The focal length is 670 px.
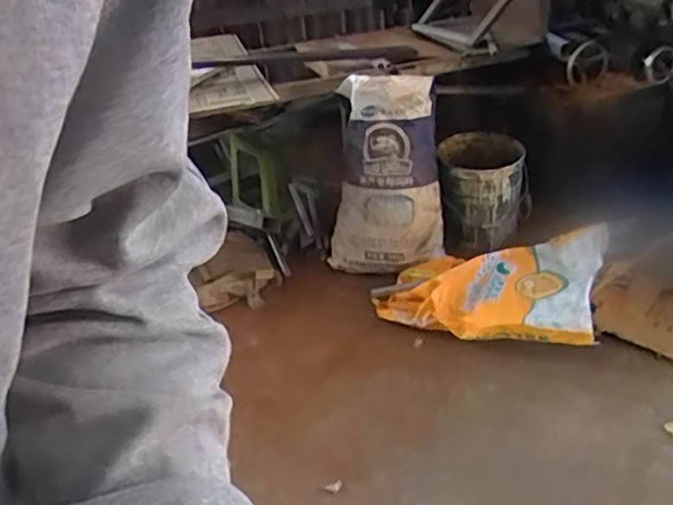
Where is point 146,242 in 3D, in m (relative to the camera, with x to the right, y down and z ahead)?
(-0.089, -0.005, 0.318)

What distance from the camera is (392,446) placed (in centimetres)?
155.7

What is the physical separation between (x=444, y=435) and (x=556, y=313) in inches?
18.96

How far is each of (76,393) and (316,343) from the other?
5.319ft

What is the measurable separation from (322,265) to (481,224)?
0.56 m

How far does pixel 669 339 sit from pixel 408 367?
708 millimetres

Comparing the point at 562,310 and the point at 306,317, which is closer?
the point at 562,310

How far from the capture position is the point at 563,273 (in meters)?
1.85

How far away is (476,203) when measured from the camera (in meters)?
2.20

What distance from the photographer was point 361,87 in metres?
2.01

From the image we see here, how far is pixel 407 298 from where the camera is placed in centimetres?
200.5

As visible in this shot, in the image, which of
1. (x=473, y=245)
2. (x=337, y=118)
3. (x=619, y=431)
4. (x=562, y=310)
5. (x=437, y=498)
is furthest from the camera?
(x=337, y=118)

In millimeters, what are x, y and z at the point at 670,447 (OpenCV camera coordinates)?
(769, 448, 1503)

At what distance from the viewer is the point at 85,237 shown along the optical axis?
29.9 cm

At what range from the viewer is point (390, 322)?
2.01m

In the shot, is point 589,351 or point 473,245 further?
point 473,245

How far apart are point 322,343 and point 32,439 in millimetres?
1608

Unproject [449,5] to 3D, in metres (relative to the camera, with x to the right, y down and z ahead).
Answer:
(0.467, -1.015, 2.729)

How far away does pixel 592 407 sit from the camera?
163.0 cm

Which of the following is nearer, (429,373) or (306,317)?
(429,373)

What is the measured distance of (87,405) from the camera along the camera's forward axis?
0.30 m

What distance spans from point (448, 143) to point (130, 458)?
84.25 inches

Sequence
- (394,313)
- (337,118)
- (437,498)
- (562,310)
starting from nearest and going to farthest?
(437,498) → (562,310) → (394,313) → (337,118)
